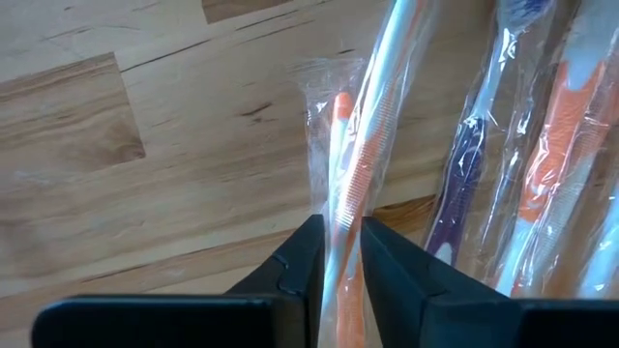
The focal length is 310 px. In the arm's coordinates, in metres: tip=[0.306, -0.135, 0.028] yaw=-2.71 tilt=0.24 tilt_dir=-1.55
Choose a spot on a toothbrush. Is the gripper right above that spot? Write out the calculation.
Toothbrush: at (564, 153)
Spot straight below the gripper: (335, 223)
Error right in the image ≈ 0.083 m
Error up in the image ≈ 0.027 m
Image right, in the arm's axes = (cos(yaw), sin(yaw)) = (cos(-2.71), sin(-2.71)) = (-0.908, -0.418)
Image up, in the arm's axes = (-sin(yaw), cos(yaw)) = (0.418, -0.908)
Move = error right × image right + error up × image up = 0.083 × (-0.908, -0.418) + 0.027 × (0.418, -0.908) = (-0.064, -0.059) m
New position = tip + move = (0.306, -0.135) + (-0.064, -0.059) = (0.242, -0.194) m
Length of the move = √((-0.064)² + (-0.059)²) = 0.087 m
Lined up (within 0.02 m)? 0.087 ≥ 0.02, so no
